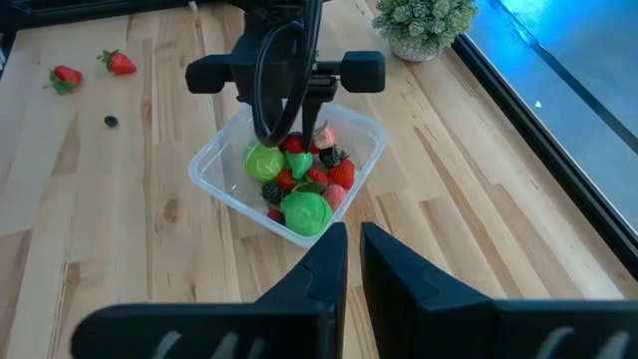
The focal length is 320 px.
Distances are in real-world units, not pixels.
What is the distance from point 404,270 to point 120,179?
442 mm

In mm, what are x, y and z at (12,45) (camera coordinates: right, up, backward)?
(-545, 240, -568)

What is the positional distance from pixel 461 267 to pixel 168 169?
1.244ft

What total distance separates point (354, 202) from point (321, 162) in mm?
69

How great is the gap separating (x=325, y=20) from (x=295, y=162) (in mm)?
378

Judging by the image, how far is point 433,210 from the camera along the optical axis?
39.8cm

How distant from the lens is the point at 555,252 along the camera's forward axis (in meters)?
0.37

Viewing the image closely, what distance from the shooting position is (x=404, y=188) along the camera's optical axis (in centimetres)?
41.5

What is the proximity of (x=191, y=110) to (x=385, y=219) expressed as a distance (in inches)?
12.80

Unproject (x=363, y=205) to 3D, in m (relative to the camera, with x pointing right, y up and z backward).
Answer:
(0.052, -0.030, -0.400)

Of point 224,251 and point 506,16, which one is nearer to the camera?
point 224,251

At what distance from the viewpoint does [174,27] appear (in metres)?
0.60

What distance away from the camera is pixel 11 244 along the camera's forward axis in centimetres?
36.4

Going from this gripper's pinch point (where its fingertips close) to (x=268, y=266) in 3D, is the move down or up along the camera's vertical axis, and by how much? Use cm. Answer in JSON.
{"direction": "down", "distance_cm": 7.6}

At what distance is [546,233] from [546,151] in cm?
12.2

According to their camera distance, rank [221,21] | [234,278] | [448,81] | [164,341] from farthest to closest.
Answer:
[221,21], [448,81], [234,278], [164,341]

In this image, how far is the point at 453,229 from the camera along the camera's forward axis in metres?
0.39

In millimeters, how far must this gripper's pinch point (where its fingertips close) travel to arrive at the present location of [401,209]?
303

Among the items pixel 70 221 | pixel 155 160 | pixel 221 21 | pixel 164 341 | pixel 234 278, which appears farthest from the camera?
pixel 221 21

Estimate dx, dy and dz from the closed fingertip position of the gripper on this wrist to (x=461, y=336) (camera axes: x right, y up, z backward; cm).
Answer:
(0.8, -0.2, 6.6)

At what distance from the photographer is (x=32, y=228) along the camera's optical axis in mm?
375

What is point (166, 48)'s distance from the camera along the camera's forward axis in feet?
1.86

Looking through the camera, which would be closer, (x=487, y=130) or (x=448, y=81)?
(x=487, y=130)

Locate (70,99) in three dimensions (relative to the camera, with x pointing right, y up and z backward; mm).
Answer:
(-387, 127, -494)

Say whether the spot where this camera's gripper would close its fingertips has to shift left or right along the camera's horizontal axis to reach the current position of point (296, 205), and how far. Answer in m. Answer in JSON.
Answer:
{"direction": "left", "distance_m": 0.037}

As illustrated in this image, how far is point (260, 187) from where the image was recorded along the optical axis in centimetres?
40.8

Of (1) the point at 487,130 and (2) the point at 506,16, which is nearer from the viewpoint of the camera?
(1) the point at 487,130
